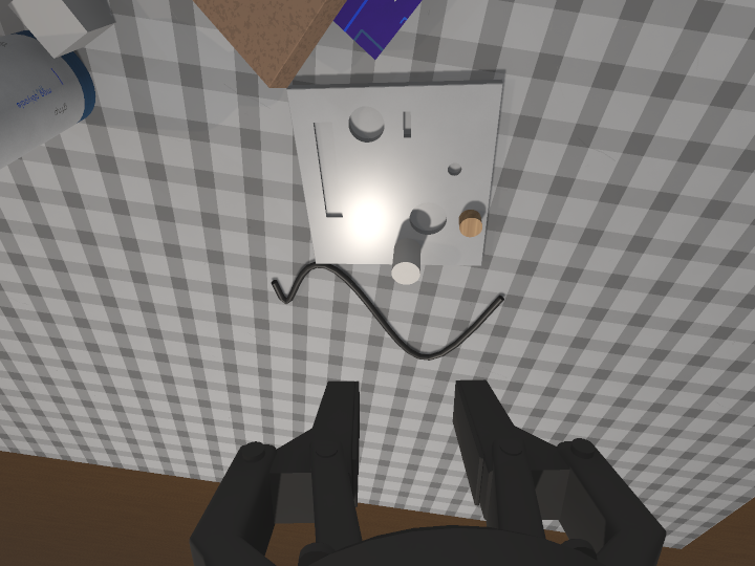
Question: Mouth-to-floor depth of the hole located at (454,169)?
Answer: 0.005 metres

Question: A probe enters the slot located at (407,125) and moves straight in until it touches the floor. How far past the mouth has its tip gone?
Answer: 0.007 metres

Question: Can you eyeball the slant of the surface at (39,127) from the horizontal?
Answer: 90 deg

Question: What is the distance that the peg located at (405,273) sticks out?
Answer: 0.036 metres

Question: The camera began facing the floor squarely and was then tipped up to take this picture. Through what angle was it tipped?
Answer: 40 deg

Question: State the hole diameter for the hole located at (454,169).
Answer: 0.011 metres

